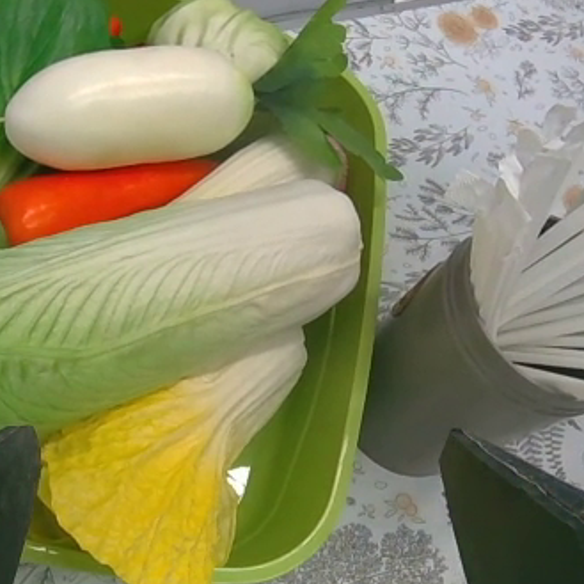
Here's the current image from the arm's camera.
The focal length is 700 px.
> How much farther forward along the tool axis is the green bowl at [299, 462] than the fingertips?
5.2in from the fingertips.
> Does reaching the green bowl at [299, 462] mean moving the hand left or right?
Right, judging by the image.
